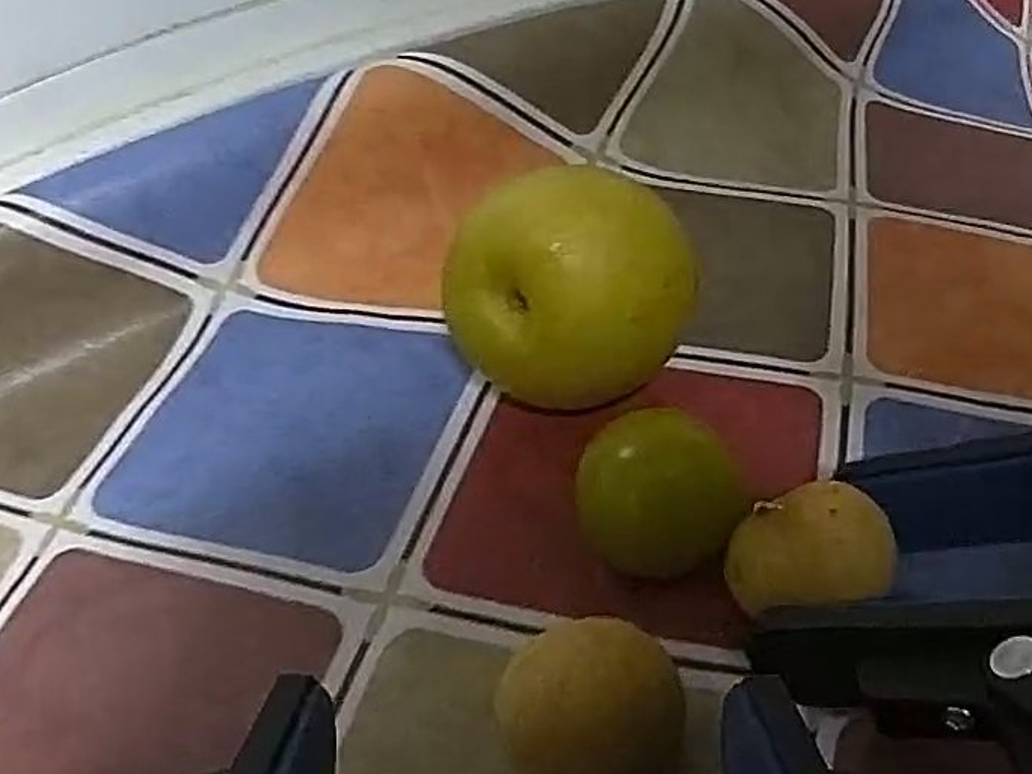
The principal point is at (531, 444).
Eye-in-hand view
Give the large green apple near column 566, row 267's coordinates in the camera frame, in cm, with axes x right, y down, z forward.
[0.7, -3.4, 16.3]
